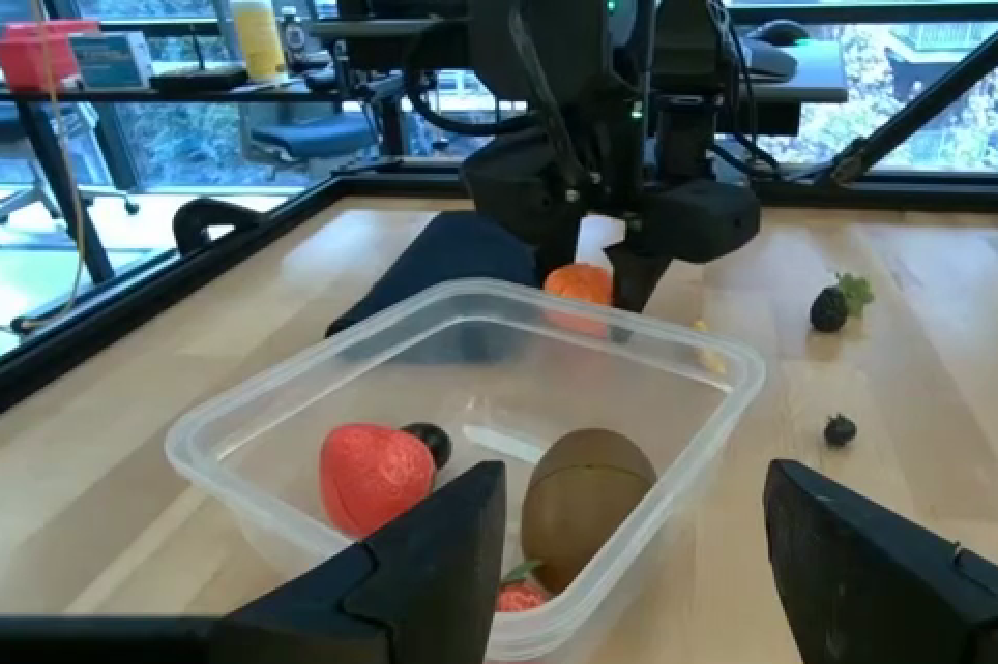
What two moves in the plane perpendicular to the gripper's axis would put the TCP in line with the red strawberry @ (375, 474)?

left 8.8 centimetres, then down 6.5 centimetres

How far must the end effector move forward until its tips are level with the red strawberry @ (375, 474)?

12.8 centimetres

